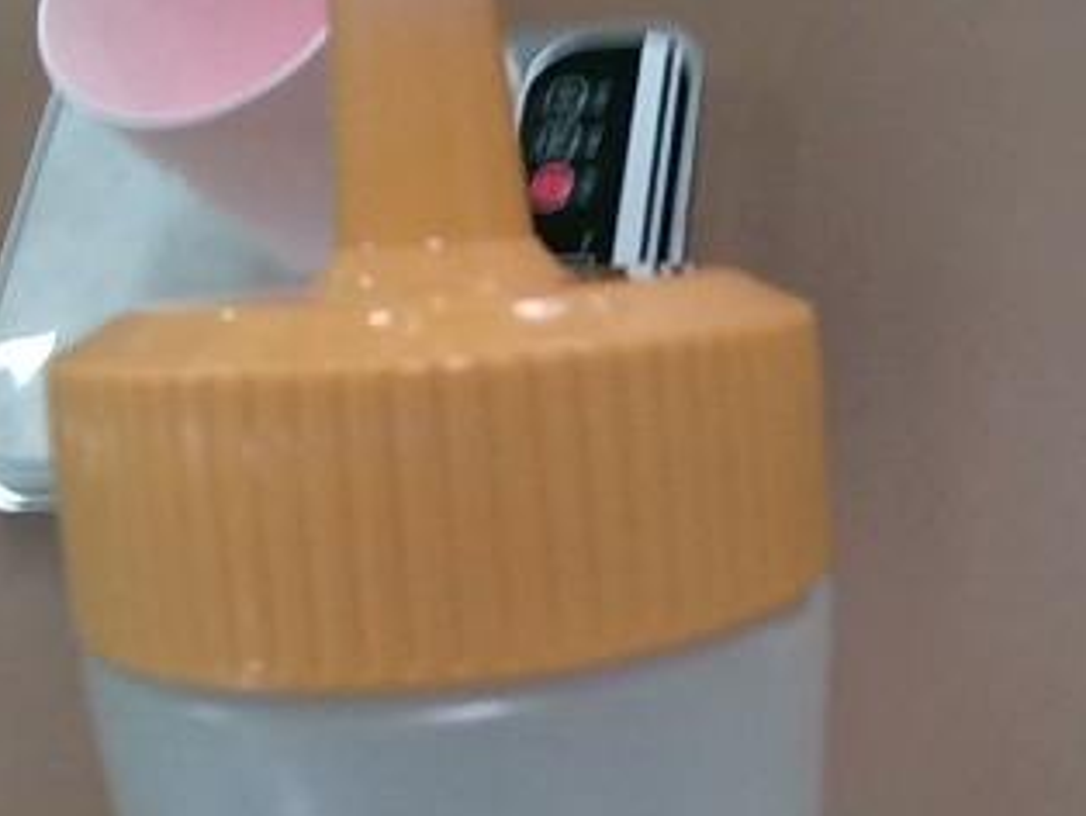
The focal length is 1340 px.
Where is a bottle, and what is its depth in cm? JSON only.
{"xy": [444, 541], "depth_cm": 8.3}
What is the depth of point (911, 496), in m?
0.331
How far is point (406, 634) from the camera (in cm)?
8.4
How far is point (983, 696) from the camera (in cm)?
30.9
